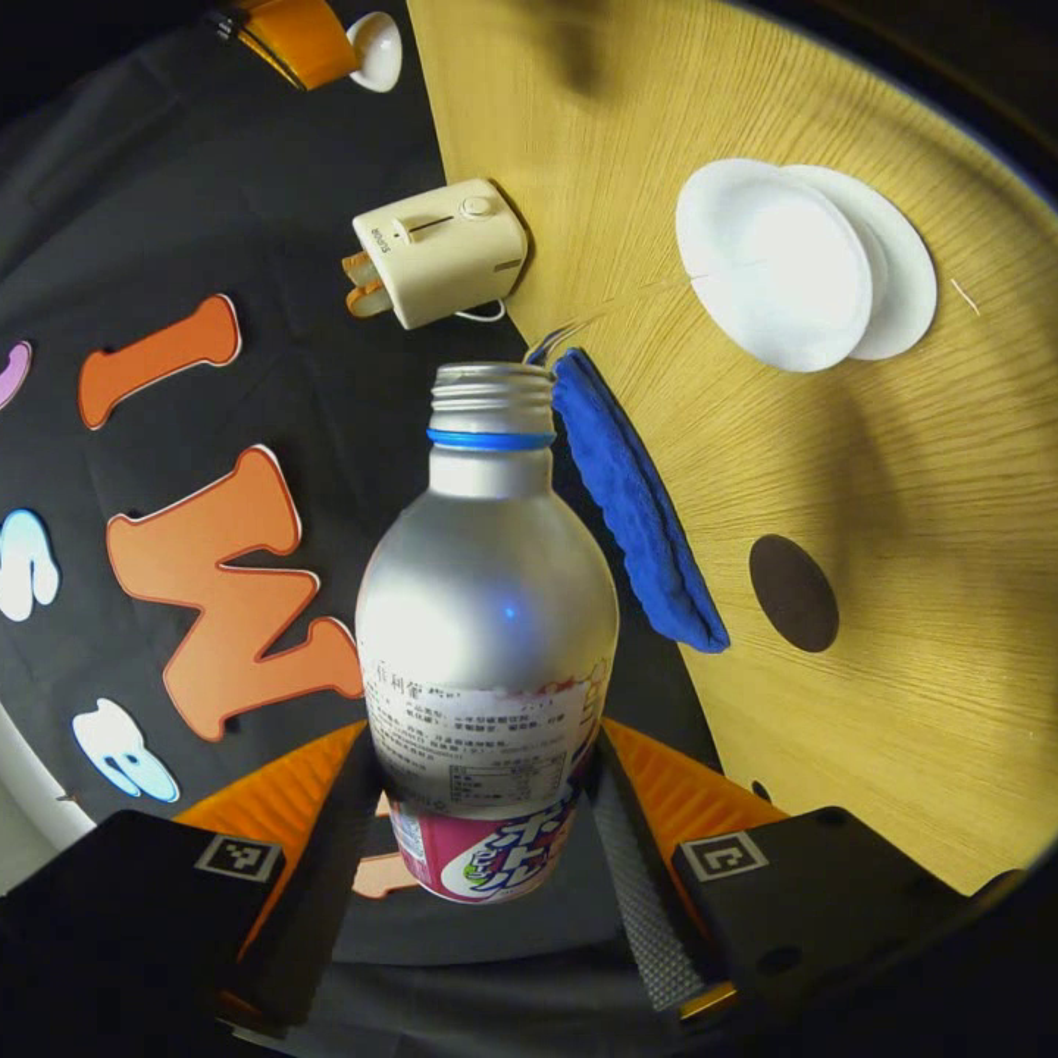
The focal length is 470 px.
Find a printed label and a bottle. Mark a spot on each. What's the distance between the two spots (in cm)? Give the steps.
Printed label: pixel (476, 747), depth: about 9.2 cm
Bottle: pixel (490, 592), depth: about 8.8 cm
Difference across the image: about 3.9 cm
Depth difference = 9.2 - 8.8 = 0.4 cm
Total distance = sqrt(difference across the image^2 + depth difference^2) = sqrt(3.9^2 + 0.4^2) = 3.9 cm
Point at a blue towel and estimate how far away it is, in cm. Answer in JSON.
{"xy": [607, 445], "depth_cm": 43.3}
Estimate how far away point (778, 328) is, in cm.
11.5
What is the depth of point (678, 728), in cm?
53.8
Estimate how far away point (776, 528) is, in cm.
26.2
